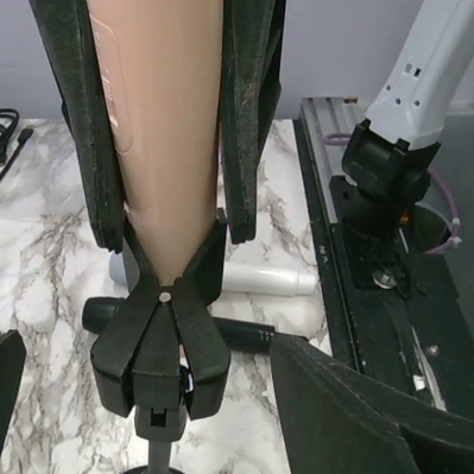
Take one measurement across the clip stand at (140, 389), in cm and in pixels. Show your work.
Real size ≈ 3.7 cm
Endpoints: (97, 388), (222, 392)
Size in pixels = √((222 - 97)² + (392 - 388)²) = 125 px
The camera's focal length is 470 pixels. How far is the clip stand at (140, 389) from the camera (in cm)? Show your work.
Depth = focal length · real size / size in pixels = 470 · 3.7 / 125 = 13.9 cm
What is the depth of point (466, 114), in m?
0.74
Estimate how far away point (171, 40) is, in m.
0.11
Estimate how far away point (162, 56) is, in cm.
11.3
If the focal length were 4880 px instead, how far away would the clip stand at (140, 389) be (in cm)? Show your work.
Depth = focal length · real size / size in pixels = 4880 · 3.7 / 125 = 144.4 cm
